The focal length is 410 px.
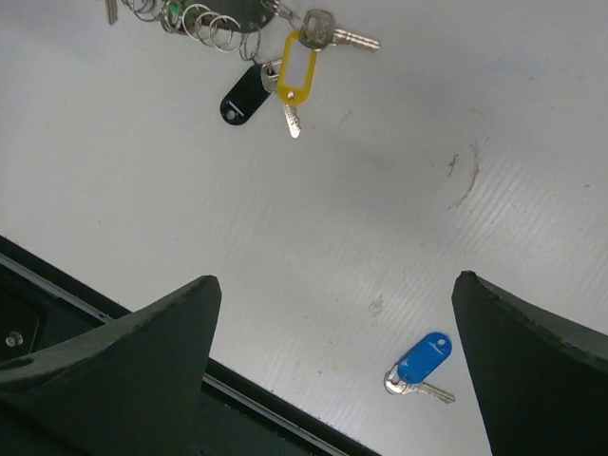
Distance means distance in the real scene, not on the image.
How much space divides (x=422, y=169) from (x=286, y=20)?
0.445 feet

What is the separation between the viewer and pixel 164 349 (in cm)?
10.5

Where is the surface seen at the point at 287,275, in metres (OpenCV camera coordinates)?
(-0.012, 0.037, 0.320)

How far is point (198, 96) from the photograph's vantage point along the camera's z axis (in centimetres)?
30.6

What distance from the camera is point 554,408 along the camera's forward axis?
3.00 inches

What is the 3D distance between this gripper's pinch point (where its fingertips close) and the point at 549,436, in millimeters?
84

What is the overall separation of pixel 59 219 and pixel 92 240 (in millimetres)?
34

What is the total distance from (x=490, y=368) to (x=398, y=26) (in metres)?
0.226

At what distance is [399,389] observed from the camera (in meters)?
0.315

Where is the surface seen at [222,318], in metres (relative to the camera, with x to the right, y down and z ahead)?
(-0.066, 0.075, 0.344)

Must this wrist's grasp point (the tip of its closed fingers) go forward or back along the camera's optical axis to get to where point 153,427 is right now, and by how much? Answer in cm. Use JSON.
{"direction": "back", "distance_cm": 5.0}

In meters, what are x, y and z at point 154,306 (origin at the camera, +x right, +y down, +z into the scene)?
(-0.040, 0.021, 0.114)

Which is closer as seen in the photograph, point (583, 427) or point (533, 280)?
point (583, 427)

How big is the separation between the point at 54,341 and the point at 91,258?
0.100m

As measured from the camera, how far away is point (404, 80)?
265 mm

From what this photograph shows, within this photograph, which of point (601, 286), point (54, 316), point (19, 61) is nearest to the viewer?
point (601, 286)

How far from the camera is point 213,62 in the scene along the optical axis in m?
0.297

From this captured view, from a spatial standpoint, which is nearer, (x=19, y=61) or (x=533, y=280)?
(x=533, y=280)

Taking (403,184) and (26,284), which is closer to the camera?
(403,184)

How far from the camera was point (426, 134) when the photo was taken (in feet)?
0.882

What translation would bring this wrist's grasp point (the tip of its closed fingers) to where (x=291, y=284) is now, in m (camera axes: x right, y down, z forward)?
(-0.021, 0.025, 0.171)

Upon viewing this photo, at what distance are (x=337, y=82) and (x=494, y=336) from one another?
0.705 feet

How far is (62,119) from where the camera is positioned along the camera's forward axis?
0.341 m

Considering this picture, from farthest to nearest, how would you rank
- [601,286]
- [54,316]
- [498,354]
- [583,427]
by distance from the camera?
[54,316]
[601,286]
[498,354]
[583,427]

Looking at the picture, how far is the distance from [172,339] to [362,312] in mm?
218

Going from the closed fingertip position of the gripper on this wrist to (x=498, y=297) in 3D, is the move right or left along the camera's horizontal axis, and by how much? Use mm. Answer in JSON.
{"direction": "right", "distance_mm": 42}

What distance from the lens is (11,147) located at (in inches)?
14.19
